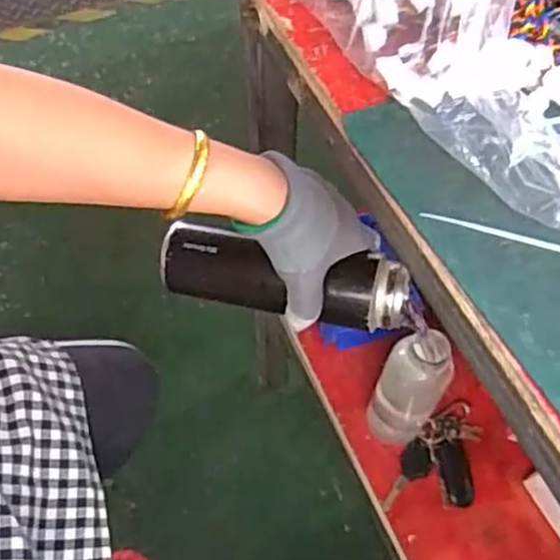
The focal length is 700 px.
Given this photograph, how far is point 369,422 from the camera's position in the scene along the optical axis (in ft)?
2.46

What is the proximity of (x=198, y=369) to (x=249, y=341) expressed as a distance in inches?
3.81

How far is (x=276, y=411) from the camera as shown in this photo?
110.0cm

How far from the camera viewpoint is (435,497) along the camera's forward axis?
0.71 m

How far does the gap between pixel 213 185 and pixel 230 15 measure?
1300 millimetres

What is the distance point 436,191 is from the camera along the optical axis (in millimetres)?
398

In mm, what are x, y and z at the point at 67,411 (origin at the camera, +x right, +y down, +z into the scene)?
(-194, 117, 636)

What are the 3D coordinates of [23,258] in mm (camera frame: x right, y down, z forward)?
(-472, -41, 1262)

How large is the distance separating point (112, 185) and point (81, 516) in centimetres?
32.6

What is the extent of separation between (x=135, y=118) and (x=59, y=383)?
1.068 feet

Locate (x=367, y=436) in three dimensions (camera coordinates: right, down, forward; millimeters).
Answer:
(90, 161, 744)

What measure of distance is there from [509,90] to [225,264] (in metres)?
0.26

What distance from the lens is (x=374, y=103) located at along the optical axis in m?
0.44

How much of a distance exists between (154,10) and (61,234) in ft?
2.17

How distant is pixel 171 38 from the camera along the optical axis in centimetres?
155.4

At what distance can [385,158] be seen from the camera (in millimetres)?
413

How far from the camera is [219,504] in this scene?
3.459ft

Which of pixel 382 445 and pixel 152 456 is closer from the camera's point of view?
pixel 382 445

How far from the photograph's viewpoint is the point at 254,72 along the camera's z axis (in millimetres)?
584
